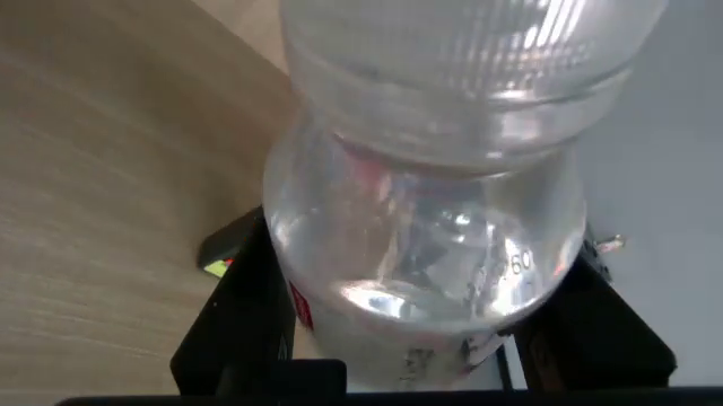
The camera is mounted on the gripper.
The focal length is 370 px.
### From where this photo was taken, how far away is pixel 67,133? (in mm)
About 302 millimetres.

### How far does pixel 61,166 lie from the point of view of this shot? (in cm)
Around 29.0 centimetres.

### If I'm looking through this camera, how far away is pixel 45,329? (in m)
About 0.247 metres.

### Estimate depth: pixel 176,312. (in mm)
It's roughly 318 millimetres from the lens.

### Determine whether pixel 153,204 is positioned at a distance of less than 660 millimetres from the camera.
Yes

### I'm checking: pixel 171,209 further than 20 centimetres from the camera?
Yes

